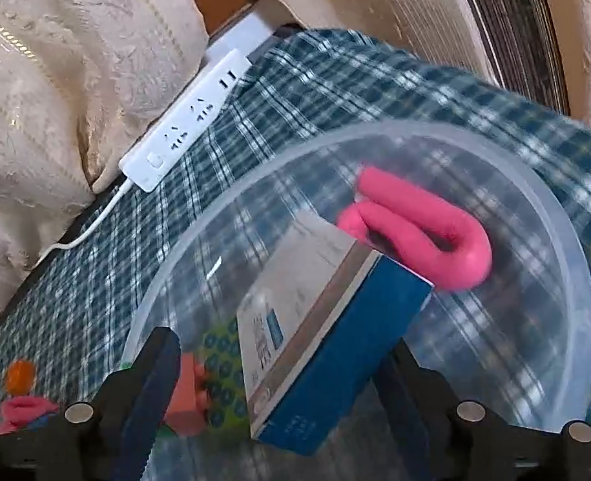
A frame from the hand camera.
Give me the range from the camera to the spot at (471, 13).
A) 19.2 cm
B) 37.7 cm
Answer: B
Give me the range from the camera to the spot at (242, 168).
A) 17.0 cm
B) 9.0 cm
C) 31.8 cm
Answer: C
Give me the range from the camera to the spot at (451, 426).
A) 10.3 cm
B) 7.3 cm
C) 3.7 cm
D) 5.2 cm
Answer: B
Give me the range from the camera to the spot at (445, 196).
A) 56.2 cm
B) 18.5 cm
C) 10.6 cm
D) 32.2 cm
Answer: B
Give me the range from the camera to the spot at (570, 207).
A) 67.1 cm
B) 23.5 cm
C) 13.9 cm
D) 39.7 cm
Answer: C
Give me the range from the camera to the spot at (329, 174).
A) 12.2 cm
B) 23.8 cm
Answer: B
